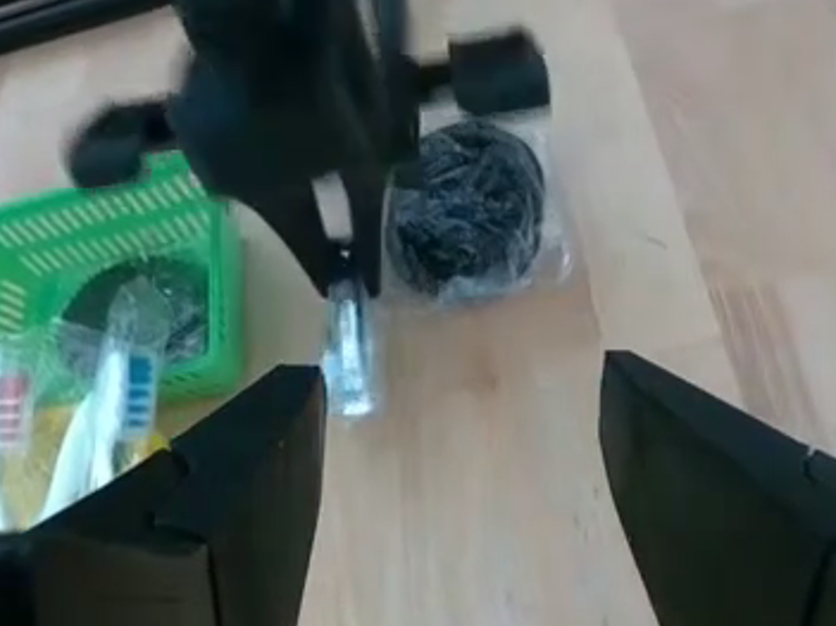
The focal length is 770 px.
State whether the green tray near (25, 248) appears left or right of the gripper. Left.
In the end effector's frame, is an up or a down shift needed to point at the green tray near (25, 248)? Down.
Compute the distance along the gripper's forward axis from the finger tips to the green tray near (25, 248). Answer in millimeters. 283 millimeters.
